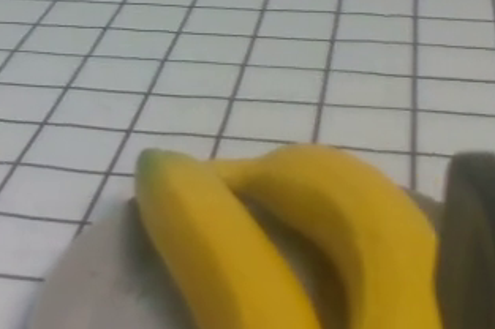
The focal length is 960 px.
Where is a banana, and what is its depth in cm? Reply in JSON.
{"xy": [249, 306], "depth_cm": 32.0}
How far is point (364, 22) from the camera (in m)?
0.616
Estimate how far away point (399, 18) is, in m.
0.620
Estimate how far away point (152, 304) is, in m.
0.382
